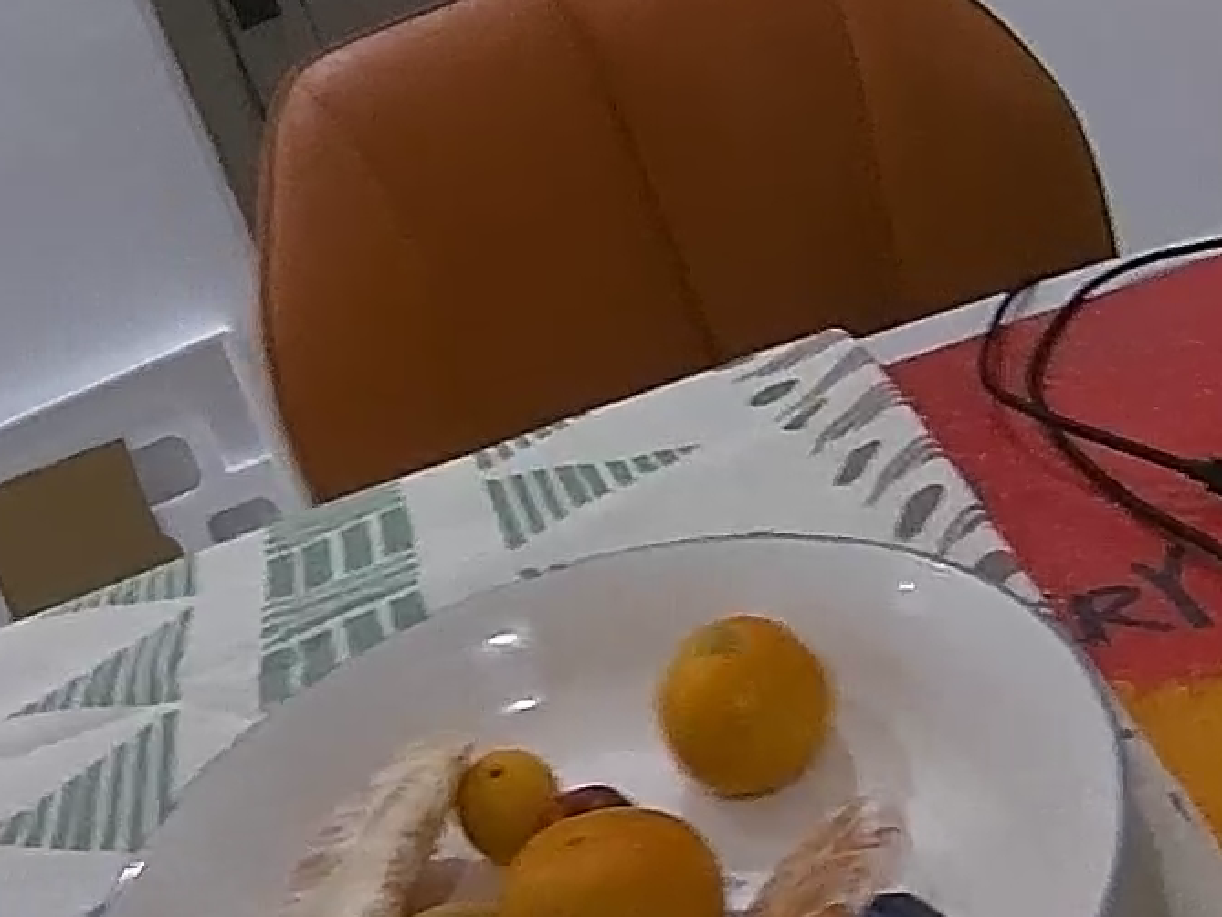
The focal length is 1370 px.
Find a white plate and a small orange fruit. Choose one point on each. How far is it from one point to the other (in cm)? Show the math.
White plate: at (974, 716), depth ≈ 25.2 cm
Small orange fruit: at (740, 698), depth ≈ 27.8 cm
Offset in the image plane ≈ 4.2 cm
Depth offset = 27.8 - 25.2 = 2.6 cm
Total distance = √(offset in the image plane² + depth offset²) = √(4.2² + 2.6²) = 4.9 cm
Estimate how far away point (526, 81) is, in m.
0.73
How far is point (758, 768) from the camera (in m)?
0.28
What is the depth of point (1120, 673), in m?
0.29
